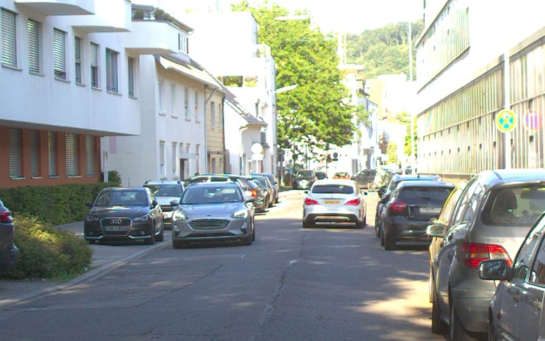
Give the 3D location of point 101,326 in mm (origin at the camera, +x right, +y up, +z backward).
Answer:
(-1752, -1582, -18357)

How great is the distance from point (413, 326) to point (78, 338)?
340 centimetres

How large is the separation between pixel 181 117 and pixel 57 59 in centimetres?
2598

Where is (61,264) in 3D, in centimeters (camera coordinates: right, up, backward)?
(-343, -152, -2914)

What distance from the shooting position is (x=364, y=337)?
54.7 ft

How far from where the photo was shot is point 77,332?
17721 millimetres

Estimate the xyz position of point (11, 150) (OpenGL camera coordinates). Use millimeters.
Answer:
(-7717, 597, -52950)

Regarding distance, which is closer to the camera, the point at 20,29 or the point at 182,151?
the point at 20,29

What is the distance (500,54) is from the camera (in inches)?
2448

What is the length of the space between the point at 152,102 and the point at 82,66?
538 inches

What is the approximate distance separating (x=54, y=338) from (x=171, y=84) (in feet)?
193

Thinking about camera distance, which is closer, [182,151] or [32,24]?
[32,24]

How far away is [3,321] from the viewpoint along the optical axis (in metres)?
19.7

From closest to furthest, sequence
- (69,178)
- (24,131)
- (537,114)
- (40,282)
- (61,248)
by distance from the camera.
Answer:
(40,282) < (61,248) < (537,114) < (24,131) < (69,178)

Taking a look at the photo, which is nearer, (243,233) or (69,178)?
(243,233)

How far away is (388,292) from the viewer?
23.3 metres

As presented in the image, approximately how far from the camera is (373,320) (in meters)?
18.7

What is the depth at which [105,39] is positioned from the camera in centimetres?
5998

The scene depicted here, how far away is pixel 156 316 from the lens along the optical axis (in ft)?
64.3

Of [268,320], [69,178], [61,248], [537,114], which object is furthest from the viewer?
[69,178]

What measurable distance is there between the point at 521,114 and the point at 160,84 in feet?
98.7

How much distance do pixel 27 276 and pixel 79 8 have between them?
2454 centimetres

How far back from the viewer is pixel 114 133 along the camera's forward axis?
69531 mm
